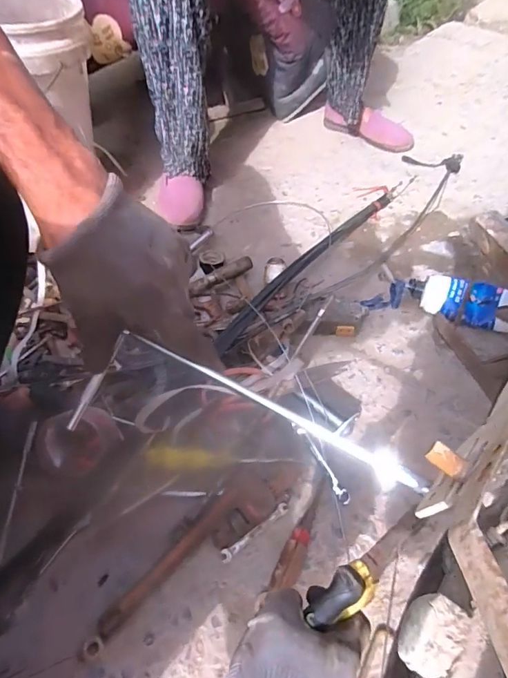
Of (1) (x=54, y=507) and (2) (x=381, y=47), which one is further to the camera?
(2) (x=381, y=47)

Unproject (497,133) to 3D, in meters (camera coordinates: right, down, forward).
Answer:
(0.632, -0.524, 1.206)

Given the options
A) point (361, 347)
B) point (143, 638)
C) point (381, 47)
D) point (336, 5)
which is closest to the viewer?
point (143, 638)

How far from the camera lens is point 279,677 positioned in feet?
0.856

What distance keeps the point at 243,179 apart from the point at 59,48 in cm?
47.2

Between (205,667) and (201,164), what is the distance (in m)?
0.878

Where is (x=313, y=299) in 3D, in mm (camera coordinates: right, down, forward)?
(101, -62, 764)

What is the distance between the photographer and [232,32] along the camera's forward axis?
1.253 m

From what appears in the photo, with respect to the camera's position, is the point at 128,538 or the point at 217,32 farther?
the point at 217,32

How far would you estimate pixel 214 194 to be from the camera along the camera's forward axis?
3.536 ft

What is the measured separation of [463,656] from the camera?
0.185 meters

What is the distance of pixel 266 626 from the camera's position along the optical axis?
284 millimetres

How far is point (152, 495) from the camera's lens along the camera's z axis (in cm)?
57.7

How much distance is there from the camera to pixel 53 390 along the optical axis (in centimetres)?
66.4

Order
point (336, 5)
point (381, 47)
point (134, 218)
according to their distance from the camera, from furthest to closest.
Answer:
point (381, 47), point (336, 5), point (134, 218)

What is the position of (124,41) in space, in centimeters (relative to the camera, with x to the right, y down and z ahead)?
(-26.1, -59.9, 99.8)

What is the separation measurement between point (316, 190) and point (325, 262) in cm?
26.1

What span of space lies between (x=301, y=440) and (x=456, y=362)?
29.4 centimetres

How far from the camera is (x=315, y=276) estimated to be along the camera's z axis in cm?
85.5

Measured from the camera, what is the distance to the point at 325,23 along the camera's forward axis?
106.2 cm

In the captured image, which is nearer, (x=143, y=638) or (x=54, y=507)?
(x=143, y=638)

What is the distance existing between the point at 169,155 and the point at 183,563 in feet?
2.612

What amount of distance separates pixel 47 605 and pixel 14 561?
0.073 m
